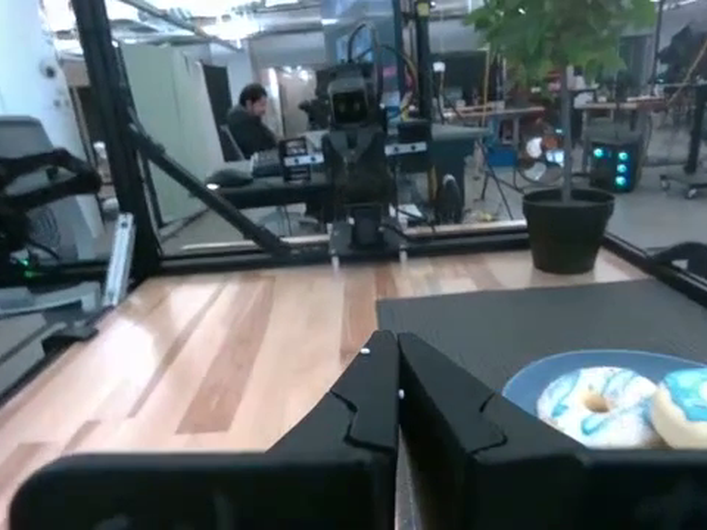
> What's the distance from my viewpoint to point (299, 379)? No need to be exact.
Roughly 0.5 meters.
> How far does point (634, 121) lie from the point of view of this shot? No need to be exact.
The depth is 4.2 meters.
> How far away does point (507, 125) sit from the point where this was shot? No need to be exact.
Maybe 3.7 meters.
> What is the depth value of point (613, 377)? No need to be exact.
0.3 meters.
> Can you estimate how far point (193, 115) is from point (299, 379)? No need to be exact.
I get 3.5 meters.
